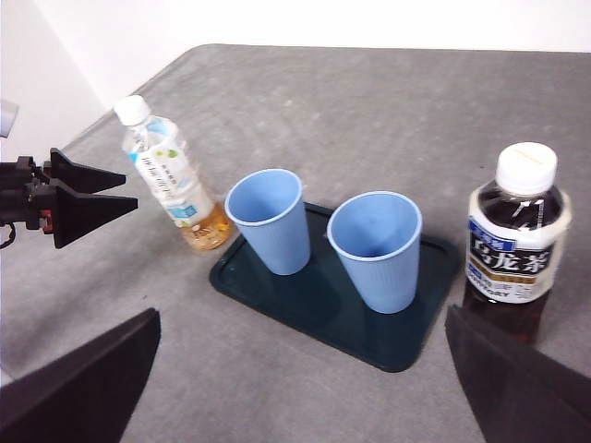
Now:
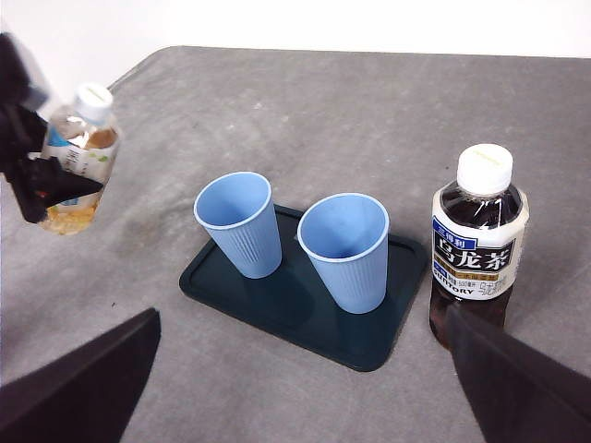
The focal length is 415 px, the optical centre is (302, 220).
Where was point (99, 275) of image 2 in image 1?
[132, 268]
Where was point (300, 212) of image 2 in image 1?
[329, 210]
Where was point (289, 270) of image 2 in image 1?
[317, 268]
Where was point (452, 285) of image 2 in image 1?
[486, 287]
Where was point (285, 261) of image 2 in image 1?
[314, 259]
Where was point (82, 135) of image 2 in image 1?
moved
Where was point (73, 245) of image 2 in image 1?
[108, 237]
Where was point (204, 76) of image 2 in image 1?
[236, 73]
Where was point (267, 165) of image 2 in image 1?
[297, 162]
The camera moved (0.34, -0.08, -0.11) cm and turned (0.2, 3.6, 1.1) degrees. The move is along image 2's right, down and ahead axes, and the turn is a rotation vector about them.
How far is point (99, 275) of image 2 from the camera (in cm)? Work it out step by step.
In image 1: (132, 268)
Lens distortion: small
With the camera's turn undone = (132, 268) rotated by (-0.2, -3.6, -1.1) degrees = (102, 274)
Disparity in x = 102 - 99 = 3 px, too small to triangulate
Depth by eye ≈ 54.5 cm
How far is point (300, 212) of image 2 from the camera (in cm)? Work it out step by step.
In image 1: (329, 210)
Lens distortion: small
With the camera's turn undone = (329, 210) rotated by (-0.2, -3.6, -1.1) degrees = (303, 211)
Disparity in x = 303 - 300 = 3 px, too small to triangulate
Depth by eye ≈ 54.2 cm
